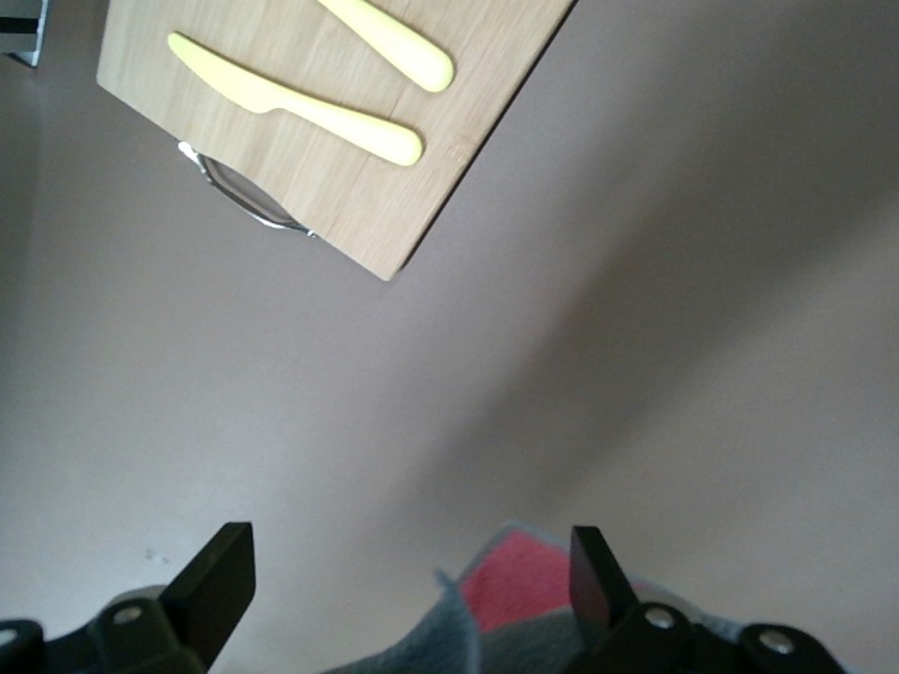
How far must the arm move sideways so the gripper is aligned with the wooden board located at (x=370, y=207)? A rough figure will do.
left 4 centimeters
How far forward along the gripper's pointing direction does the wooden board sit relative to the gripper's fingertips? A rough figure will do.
21 centimeters
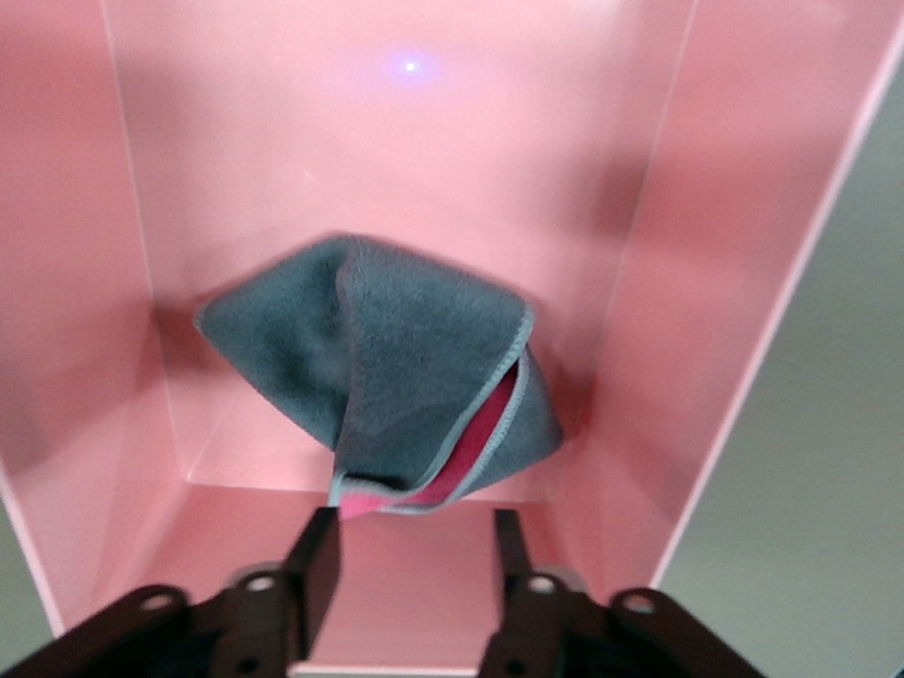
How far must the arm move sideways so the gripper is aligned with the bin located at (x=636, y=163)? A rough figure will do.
right 9 centimeters
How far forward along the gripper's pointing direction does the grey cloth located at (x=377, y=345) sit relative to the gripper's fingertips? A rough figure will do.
8 centimeters
